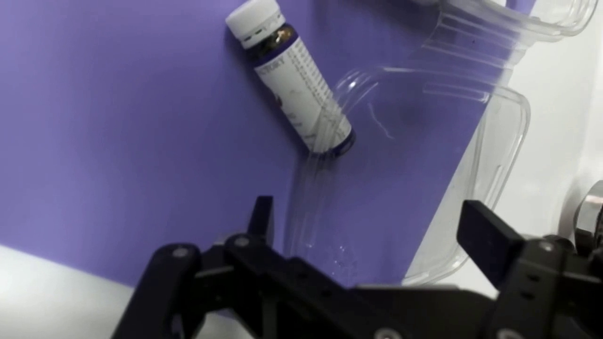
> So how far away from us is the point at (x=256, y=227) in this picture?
12.7 cm.
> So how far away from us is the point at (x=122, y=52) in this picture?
13.1 cm.
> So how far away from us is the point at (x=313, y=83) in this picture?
14.8 cm.
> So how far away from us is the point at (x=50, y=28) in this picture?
11.9 cm.
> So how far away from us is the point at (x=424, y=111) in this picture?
23.1 cm.
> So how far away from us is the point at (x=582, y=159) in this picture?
39.2 cm.
